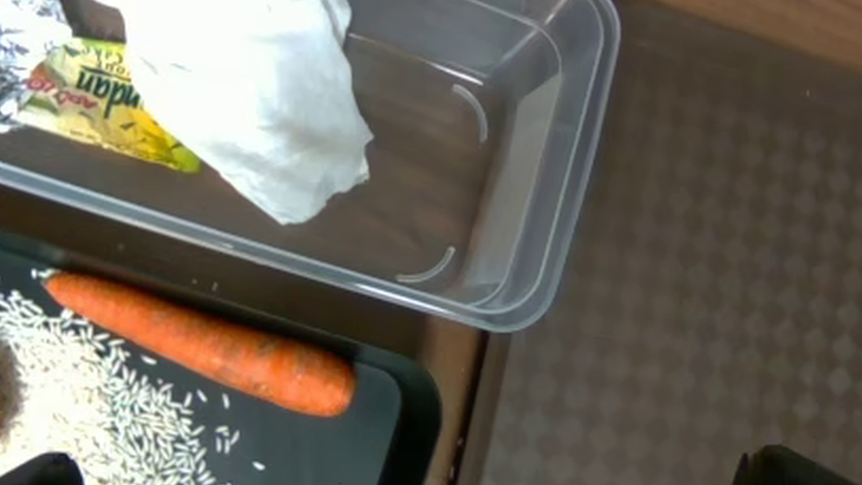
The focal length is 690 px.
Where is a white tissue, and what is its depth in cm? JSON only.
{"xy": [242, 75], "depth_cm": 29.0}
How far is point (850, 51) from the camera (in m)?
0.385
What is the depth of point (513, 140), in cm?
31.9
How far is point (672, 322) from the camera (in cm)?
34.4
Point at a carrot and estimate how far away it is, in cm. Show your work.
Location: (265, 365)
Opposite edges: (57, 299), (349, 393)
Apparent size = √((349 − 57)² + (393 − 299)²) = 307 px
Actual size ≈ 12.8 cm
Depth = focal length × actual size ÷ apparent size = 690 × 12.8 ÷ 307 = 28.8 cm
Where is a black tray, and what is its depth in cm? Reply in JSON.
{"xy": [346, 462], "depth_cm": 30.9}
